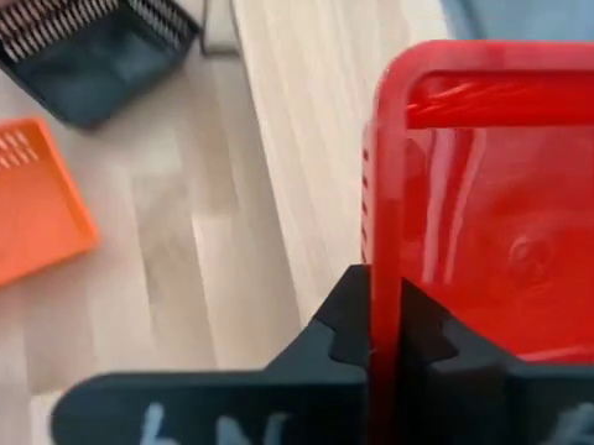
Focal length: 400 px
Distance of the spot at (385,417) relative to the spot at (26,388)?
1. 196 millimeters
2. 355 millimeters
2
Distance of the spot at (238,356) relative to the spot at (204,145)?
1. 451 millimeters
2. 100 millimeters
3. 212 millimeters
3
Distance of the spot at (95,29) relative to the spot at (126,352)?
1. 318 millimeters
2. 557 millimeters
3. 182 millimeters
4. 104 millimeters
1
